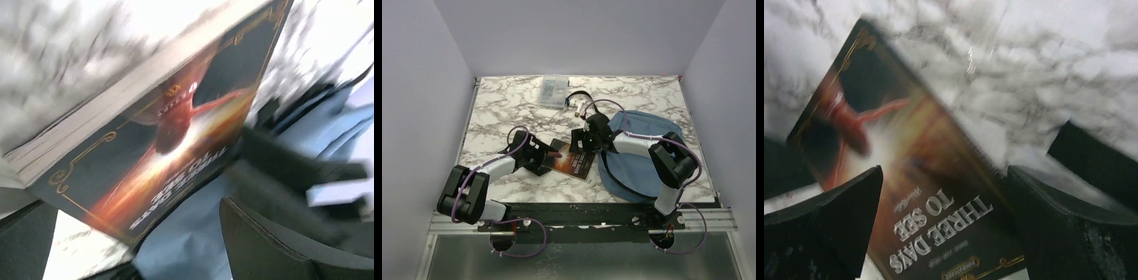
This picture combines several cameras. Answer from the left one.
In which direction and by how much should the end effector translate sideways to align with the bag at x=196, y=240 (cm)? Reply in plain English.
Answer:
The off-center distance of the bag at x=196, y=240 from the gripper centerline is 5.9 cm to the right.
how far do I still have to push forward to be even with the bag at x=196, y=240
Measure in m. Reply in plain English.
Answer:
The forward distance from the fingertips along the approach axis to the bag at x=196, y=240 is 0.066 m.
